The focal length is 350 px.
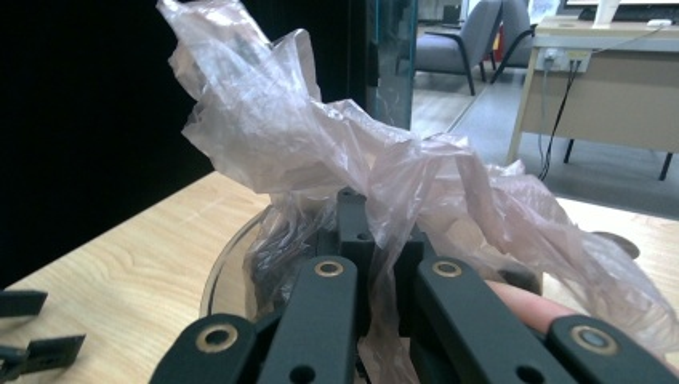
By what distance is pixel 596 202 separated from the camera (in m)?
1.59

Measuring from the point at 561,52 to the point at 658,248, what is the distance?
3.907 feet

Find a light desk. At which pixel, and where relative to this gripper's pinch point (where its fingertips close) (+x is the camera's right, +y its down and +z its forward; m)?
(607, 96), offset (0.994, -0.361, 1.175)

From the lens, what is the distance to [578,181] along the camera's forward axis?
1752mm

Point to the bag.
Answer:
(321, 136)

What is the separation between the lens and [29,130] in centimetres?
69.7

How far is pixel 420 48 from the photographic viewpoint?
299.7 cm

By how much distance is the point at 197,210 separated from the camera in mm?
474

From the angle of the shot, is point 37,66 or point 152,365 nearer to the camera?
point 152,365

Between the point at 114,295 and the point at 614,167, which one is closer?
the point at 114,295

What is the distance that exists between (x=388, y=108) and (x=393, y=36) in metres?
0.34

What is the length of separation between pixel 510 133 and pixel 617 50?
110.6cm

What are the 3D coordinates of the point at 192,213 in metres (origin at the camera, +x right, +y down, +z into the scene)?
(-0.196, 0.030, 0.467)

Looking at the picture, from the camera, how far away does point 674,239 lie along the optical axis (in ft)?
1.26

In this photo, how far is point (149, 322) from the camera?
0.32 metres

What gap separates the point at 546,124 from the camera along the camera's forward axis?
4.698 ft

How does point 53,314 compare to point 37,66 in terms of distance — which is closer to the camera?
point 53,314

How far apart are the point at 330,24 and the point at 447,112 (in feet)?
5.34

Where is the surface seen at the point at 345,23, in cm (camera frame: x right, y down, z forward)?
(2.4, -64.0, 131.7)
